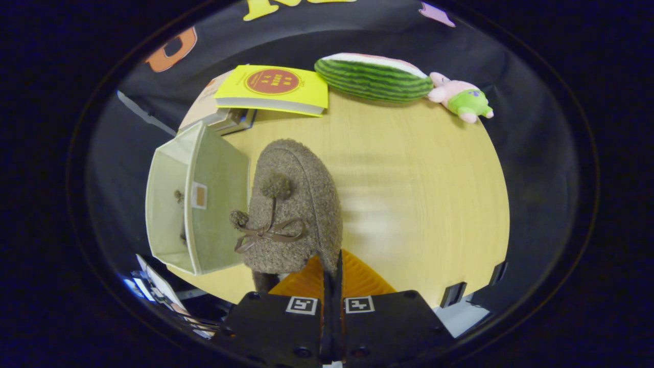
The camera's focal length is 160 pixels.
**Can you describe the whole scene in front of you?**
I'm looking through a round, wide-angle view at a pale wooden table, with a fuzzy grey-brown slipper-like item with a bow and pompoms just in front of my gripper. An open cream box stands on the left, and a bright yellow book or box, a striped watermelon-like item and a small pink and green plush toy are along the far edge. Dark fabric surrounds the table, with some colourful shapes on it.

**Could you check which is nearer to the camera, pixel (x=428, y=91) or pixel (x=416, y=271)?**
I'd say pixel (x=416, y=271).

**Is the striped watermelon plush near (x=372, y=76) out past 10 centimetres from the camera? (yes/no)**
Yes

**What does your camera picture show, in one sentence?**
It shows a light wooden table holding a fuzzy grey-brown slipper-like item, an open cream box, a yellow book or box, a watermelon-like item and a small plush toy, with my gripper at the bottom.

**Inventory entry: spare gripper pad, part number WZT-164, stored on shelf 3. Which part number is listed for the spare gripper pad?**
WZT-164

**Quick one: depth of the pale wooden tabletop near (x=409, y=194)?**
I'd estimate 30.1 centimetres.

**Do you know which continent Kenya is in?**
Africa

